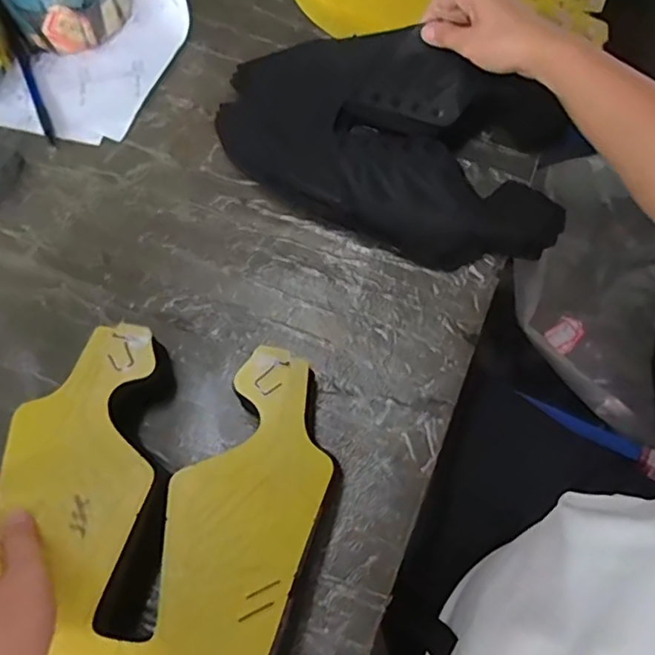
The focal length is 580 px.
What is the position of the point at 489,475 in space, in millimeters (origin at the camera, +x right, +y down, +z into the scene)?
(167, 153, 589)

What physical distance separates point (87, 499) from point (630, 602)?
1.057ft

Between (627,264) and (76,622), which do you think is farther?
(627,264)

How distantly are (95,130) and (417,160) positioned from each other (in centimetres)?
30.4

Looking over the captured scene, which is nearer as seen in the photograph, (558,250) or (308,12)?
(308,12)

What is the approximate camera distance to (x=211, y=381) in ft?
1.552

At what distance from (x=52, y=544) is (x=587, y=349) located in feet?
1.868

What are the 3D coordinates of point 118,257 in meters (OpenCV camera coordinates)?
(-0.179, -0.059, 0.516)

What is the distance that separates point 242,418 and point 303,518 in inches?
3.99

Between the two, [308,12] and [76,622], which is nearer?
[76,622]

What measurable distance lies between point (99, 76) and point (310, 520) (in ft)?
1.546

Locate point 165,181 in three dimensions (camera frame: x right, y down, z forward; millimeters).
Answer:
(-145, -132, 544)

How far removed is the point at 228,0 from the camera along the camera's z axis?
627 mm

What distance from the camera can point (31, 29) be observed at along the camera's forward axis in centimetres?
58.0

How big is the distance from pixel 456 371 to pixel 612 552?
0.205 m

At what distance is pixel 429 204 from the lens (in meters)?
0.500

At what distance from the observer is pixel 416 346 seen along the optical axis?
1.561ft

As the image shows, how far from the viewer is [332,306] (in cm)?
49.2

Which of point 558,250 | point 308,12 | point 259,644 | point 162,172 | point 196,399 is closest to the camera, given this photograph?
point 259,644

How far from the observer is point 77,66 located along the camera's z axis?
592mm

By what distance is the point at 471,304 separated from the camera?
1.599 ft

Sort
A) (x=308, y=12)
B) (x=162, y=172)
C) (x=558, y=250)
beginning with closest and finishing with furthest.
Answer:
(x=162, y=172) → (x=308, y=12) → (x=558, y=250)

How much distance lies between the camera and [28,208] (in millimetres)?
536
